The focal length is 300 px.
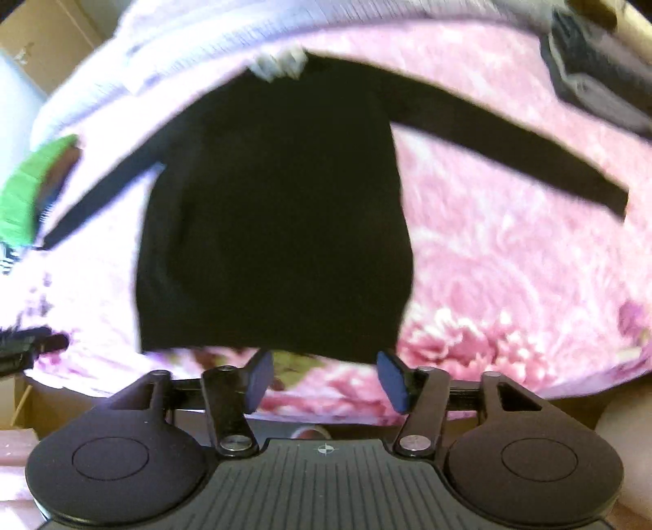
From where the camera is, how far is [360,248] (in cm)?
33.2

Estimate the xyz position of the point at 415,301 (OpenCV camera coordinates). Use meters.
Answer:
(0.097, 0.017, 0.306)

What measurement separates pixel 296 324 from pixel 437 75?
0.50 meters

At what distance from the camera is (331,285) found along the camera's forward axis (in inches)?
12.79

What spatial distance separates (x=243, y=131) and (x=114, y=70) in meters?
0.60

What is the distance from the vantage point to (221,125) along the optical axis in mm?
460

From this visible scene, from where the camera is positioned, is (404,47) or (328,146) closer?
(328,146)

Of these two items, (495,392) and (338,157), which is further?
(338,157)

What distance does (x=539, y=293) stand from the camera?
0.28m

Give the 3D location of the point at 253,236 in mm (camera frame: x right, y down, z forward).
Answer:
(-85, -60, 364)

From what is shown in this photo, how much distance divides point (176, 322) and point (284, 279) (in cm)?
14.8

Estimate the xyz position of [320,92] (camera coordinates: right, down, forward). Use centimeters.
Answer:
(-0.3, -33.3, 44.9)

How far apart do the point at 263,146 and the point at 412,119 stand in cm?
23.1

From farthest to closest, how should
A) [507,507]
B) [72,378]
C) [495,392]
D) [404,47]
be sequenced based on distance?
[404,47] > [72,378] > [495,392] > [507,507]

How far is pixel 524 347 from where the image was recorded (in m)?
0.27

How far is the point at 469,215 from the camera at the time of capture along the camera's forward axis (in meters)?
0.33

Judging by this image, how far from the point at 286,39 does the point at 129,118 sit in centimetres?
46.2

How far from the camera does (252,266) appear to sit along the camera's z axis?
13.78 inches

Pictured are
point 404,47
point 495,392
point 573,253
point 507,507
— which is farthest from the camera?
point 404,47

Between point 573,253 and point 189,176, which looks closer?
point 573,253

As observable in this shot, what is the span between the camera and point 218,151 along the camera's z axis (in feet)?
1.42

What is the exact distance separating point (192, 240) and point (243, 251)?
0.272ft

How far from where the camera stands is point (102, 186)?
49.9 cm
